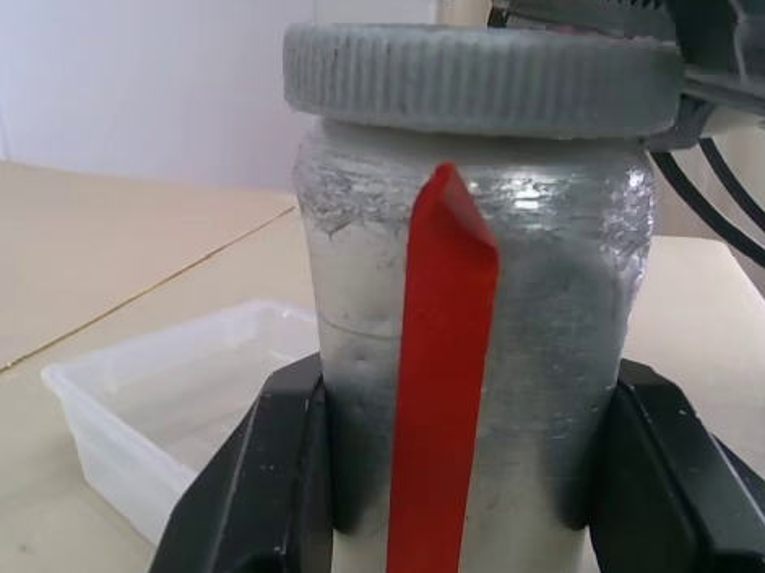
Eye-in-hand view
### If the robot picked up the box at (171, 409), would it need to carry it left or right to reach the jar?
Right

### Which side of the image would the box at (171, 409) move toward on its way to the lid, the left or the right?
Right

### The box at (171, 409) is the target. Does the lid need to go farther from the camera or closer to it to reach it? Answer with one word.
Farther

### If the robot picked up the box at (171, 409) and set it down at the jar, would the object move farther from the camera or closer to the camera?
Closer

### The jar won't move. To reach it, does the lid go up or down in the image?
Down

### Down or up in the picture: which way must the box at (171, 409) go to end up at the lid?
Up

